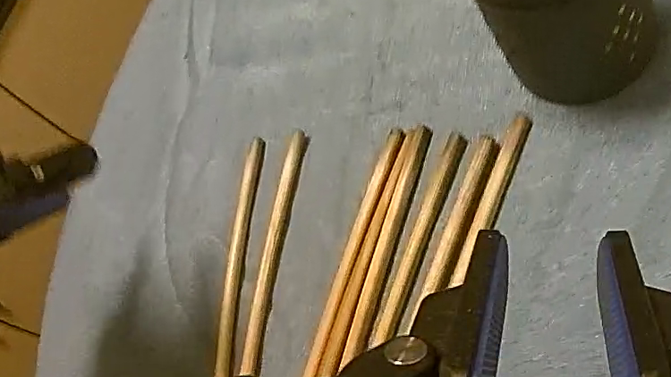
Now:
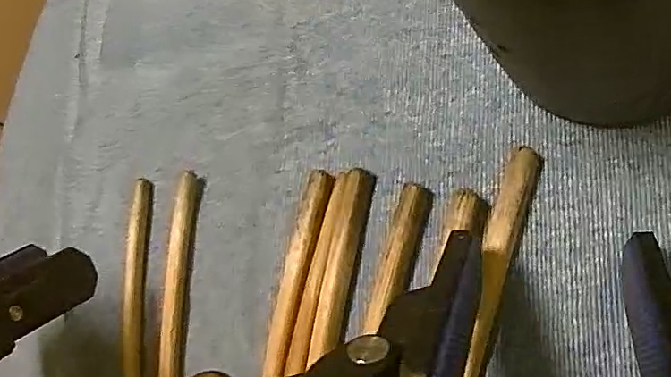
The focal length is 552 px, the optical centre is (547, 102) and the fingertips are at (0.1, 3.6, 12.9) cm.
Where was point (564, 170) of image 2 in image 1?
[543, 127]
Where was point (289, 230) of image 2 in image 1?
[371, 165]
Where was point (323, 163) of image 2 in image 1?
[398, 124]
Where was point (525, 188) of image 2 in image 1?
[520, 137]
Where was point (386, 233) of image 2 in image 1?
[436, 163]
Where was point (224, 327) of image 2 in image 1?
[316, 235]
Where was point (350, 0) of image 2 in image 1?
[419, 28]
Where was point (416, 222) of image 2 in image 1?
[455, 157]
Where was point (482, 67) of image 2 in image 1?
[500, 69]
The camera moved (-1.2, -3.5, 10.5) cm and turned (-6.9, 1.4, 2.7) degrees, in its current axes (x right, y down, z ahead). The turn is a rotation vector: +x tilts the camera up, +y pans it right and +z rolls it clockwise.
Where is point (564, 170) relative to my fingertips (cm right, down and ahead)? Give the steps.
In image 1: (543, 127)
Lens distortion: small
Without the rotation = (543, 127) rotated by (6.9, -1.4, -2.7) degrees = (529, 61)
Shift in y = 61 - 170 = -109 px
Pixels from centre = 61 - 102 = -41 px
Depth = (focal length * move down - pixels from centre * move ahead) / shift = (552 * (-3.5) - (-41) * 10.5) / (-109) = (-1932 - (-430.5)) / (-109) = -1501.5 / (-109) = 13.8 cm
Right of the camera = (x - centre x) * depth / focal length = (564 - 547) * 13.8 / 552 = 0.4 cm
Down from the camera = (y - centre y) * depth / focal length = (170 - 102) * 13.8 / 552 = 1.7 cm
From the fingertips = (right, down, depth) - fingertips = (0.4, 1.7, 13.8) - (0.1, 3.6, 12.9) = (0.3, -1.9, 0.9) cm
Between the fingers? maybe
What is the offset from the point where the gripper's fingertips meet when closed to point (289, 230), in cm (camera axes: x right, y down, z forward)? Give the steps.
In image 1: (371, 165)
Lens distortion: significant, but it mostly cancels in the depth
Without the rotation = (371, 165) rotated by (6.9, -1.4, -2.7) degrees = (359, 107)
Shift in y = 107 - 230 = -123 px
Pixels from centre = 107 - 102 = 5 px
Depth = (focal length * move down - pixels from centre * move ahead) / shift = (552 * (-3.5) - 5 * 10.5) / (-123) = (-1932 - 52.5) / (-123) = -1984.5 / (-123) = 16.1 cm
Right of the camera ≈ -8.3 cm
Down from the camera ≈ 4.2 cm
From the fingertips = (right, down, depth) - fingertips = (-8.3, 4.2, 16.1) - (0.1, 3.6, 12.9) = (-8.4, 0.6, 3.2) cm
Between the fingers? no
